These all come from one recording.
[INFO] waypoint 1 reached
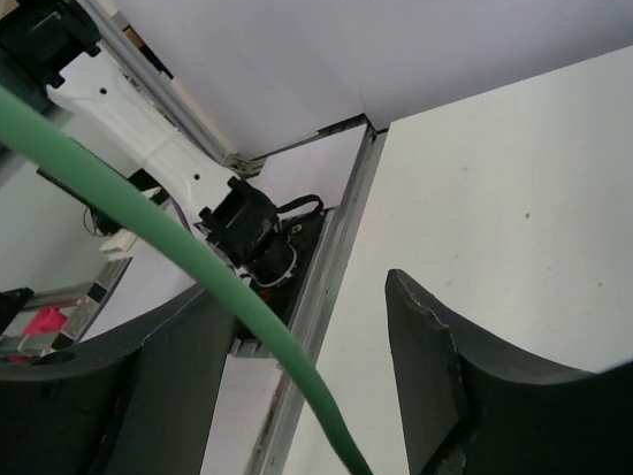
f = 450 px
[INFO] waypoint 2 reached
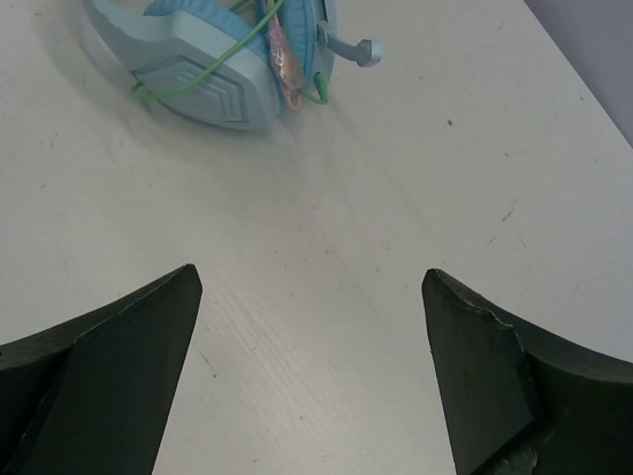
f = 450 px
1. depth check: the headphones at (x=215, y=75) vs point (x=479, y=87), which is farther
point (x=479, y=87)
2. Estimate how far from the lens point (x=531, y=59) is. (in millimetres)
521
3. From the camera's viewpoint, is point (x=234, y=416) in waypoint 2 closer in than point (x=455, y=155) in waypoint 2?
Yes.
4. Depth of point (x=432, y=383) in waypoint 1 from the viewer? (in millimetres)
83
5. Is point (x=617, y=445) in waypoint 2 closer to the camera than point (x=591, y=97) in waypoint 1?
Yes.
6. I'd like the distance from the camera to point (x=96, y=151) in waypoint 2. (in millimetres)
346
